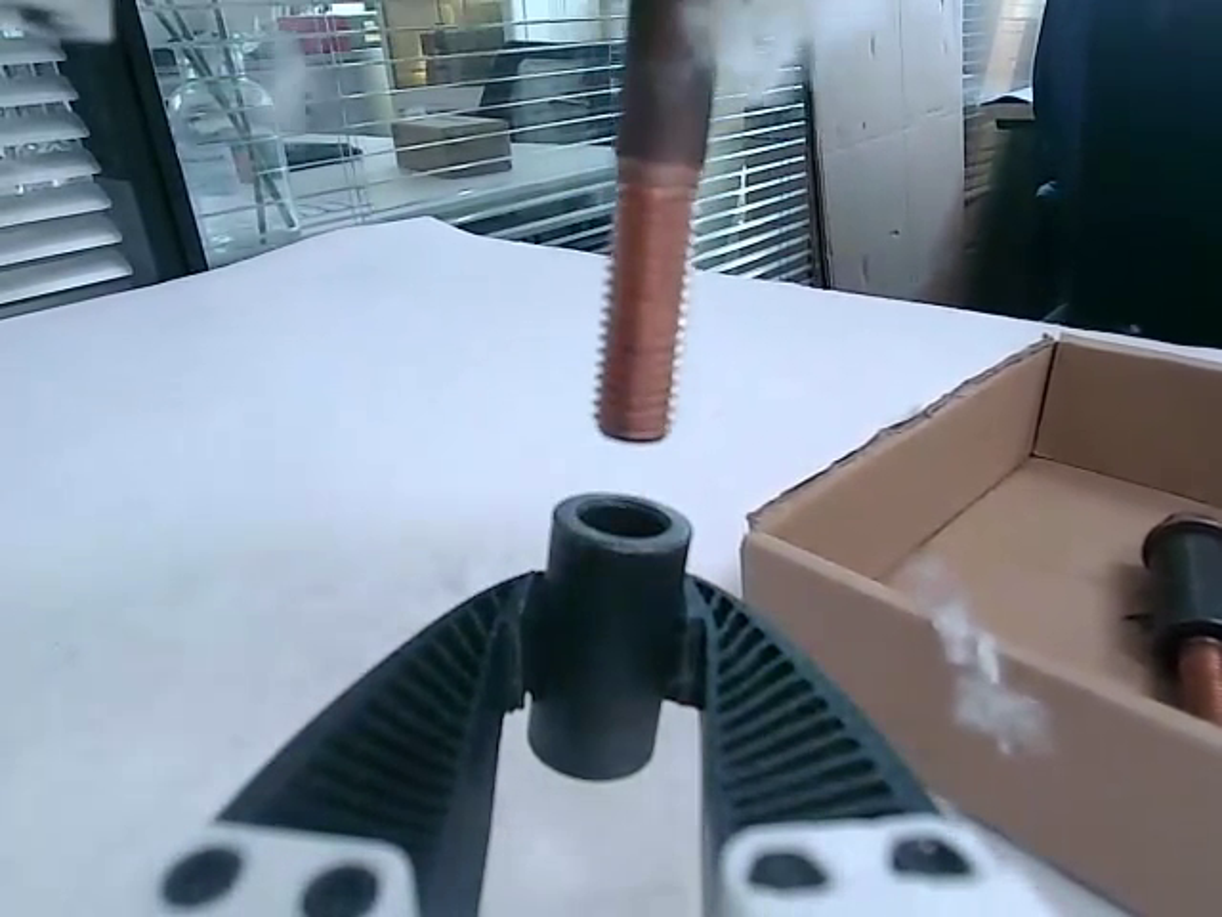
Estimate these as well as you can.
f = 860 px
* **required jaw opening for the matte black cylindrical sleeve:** 0.02 m
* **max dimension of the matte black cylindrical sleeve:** 0.04 m
